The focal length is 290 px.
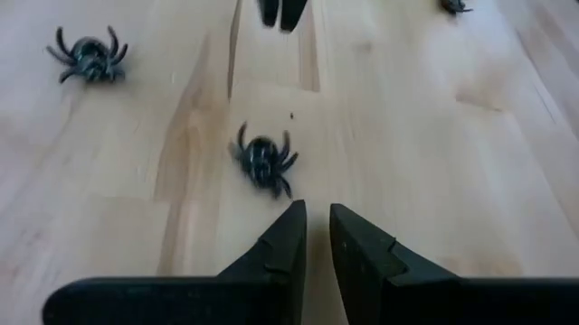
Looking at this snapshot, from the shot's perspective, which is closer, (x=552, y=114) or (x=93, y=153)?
(x=93, y=153)

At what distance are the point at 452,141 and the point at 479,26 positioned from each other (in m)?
0.134

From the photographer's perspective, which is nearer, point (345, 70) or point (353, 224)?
point (353, 224)

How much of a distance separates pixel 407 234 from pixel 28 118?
14.8 centimetres

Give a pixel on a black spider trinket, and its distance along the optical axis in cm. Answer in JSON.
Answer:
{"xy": [262, 162], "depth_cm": 11.3}

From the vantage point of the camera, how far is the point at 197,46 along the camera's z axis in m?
0.138

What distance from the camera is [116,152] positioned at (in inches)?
4.09

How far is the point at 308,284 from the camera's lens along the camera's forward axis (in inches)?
3.95

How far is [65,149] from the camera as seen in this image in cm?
10.0

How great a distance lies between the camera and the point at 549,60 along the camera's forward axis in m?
0.231

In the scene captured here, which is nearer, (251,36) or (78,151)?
(78,151)

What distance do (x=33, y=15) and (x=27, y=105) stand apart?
1.86 inches

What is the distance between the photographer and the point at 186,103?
121 millimetres

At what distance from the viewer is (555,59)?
0.772 ft

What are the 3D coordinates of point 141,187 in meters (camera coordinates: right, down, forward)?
(-0.052, 0.008, 0.101)

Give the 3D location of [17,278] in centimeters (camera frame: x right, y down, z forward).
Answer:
(-7.6, 3.1, 8.0)

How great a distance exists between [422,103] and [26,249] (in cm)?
17.9

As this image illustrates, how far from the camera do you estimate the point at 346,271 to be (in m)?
0.085
